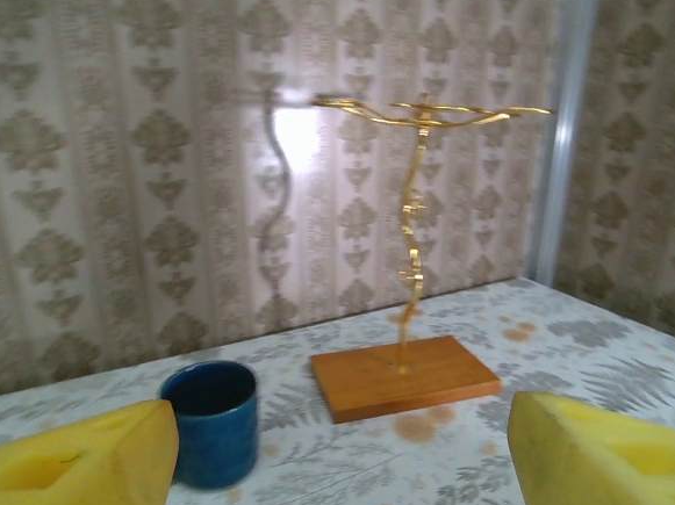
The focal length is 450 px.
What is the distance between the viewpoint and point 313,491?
0.41 m

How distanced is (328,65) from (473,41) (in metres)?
0.27

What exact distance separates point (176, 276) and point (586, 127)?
2.477 feet

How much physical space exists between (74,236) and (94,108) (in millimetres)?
154

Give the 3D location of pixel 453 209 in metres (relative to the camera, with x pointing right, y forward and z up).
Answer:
(0.209, 0.816, 0.077)

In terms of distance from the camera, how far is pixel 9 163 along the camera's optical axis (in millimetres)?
494

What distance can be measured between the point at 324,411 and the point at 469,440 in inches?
6.28

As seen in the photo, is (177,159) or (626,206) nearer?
(177,159)

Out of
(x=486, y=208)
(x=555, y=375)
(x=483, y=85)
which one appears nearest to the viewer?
(x=555, y=375)

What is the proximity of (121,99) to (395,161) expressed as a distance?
40.5 cm

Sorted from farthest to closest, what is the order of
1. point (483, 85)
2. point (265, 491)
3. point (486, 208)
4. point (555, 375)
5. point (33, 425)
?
point (486, 208) → point (483, 85) → point (555, 375) → point (33, 425) → point (265, 491)

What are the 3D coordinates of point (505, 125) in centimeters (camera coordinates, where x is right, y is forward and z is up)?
(30.5, 82.0, 23.0)

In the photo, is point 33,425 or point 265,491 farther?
point 33,425

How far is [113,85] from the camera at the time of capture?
520 mm

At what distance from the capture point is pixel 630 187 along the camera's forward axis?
77.0 centimetres

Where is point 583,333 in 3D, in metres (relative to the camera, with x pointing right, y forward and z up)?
(0.379, 0.695, -0.125)

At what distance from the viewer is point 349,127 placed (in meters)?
0.68

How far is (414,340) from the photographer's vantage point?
24.97 inches

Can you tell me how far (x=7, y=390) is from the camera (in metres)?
0.55

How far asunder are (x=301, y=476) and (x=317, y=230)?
0.37 m

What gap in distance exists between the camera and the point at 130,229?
570 mm

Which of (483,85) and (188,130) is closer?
(188,130)

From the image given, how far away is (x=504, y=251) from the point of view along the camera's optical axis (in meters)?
0.91
